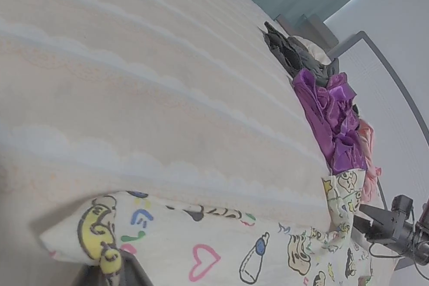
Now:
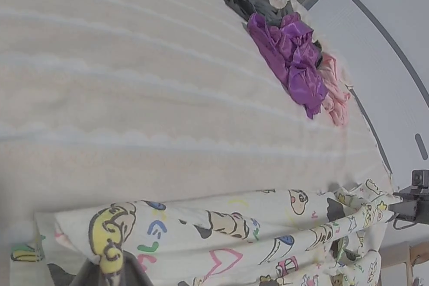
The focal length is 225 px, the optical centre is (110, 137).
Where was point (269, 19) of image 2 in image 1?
[315, 76]
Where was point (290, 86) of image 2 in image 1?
[334, 165]
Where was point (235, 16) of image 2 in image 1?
[279, 66]
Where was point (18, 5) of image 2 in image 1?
[15, 14]
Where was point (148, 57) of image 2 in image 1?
[208, 135]
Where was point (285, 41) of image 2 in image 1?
[333, 108]
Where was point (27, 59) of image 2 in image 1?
[5, 133]
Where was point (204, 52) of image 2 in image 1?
[265, 123]
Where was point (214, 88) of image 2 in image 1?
[278, 183]
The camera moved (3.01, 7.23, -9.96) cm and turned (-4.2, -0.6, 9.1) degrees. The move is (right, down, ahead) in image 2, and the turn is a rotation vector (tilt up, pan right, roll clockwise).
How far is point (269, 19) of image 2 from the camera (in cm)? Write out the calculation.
In image 1: (315, 76)
Lens distortion: too large to triangulate
Depth by eye ≈ 49.1 cm
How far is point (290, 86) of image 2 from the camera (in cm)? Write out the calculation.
In image 1: (334, 165)
Lens distortion: too large to triangulate
Depth by eye ≈ 39.8 cm
